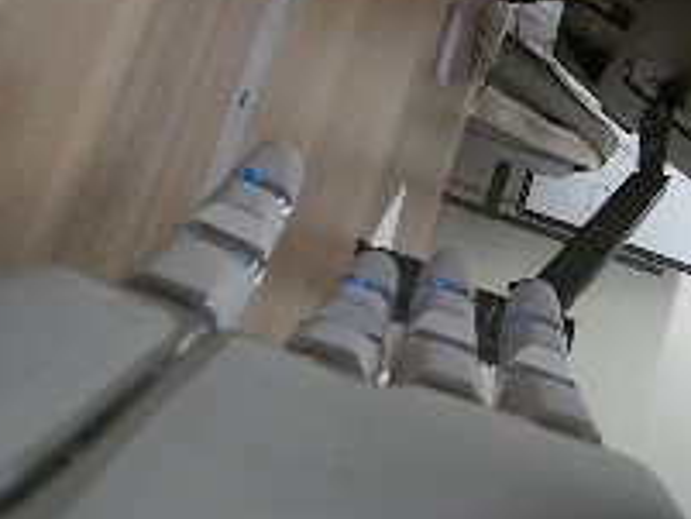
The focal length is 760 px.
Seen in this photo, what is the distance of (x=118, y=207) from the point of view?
0.750ft

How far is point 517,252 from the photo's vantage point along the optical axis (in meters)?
2.298

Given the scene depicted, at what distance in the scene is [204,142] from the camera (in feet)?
0.869

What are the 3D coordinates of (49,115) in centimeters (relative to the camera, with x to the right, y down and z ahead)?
(-5.9, -2.9, 18.9)

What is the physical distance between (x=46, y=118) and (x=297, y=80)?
14.8 cm

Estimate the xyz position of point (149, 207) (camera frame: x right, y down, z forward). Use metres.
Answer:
(-0.051, -0.015, 0.245)

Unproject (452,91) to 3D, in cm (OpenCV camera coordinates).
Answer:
(13.2, -19.3, 94.1)

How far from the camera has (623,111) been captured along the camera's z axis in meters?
1.001

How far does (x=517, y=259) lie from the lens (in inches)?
90.46

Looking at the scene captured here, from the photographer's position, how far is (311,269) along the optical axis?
1.435 ft

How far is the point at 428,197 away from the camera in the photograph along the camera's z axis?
3.332ft

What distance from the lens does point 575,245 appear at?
2.702 feet

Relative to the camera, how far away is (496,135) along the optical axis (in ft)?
5.307
